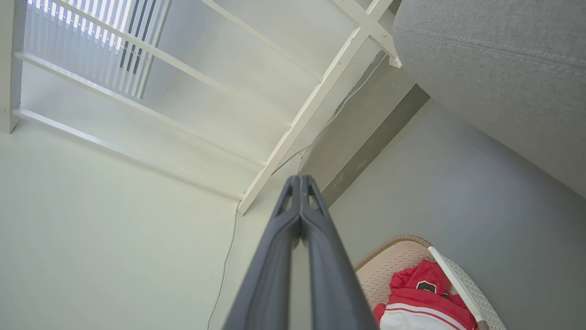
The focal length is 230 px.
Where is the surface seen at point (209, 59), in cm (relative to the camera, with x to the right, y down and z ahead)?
(-32.7, -41.5, 87.2)

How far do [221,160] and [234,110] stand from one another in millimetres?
227

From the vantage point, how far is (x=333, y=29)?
857mm

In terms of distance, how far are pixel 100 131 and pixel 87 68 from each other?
22.1 cm

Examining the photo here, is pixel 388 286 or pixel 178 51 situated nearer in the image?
pixel 388 286

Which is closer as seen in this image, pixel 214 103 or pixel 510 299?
pixel 510 299

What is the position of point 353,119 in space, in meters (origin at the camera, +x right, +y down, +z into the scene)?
(0.220, -0.164, 0.806)

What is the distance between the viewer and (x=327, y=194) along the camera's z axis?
31.37 inches

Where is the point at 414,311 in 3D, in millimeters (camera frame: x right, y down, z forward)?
(207, 250, 371)

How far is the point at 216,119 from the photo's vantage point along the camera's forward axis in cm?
97.8

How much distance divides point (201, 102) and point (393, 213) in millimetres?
838

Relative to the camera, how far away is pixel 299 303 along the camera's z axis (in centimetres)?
76.4

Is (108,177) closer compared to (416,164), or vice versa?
(416,164)

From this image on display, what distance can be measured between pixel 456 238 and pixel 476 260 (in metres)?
0.052

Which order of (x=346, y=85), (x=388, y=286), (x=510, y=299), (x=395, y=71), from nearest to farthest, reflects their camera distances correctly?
(x=510, y=299) → (x=388, y=286) → (x=395, y=71) → (x=346, y=85)

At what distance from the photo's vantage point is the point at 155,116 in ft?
2.361

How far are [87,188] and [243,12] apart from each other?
0.835 metres

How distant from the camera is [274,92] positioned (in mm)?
970

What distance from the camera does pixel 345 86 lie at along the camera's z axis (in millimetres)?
935

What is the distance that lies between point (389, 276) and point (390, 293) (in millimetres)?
46

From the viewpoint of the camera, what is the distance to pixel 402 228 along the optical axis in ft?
1.770

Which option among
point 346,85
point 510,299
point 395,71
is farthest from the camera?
point 346,85

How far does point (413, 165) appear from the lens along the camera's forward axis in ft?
1.922
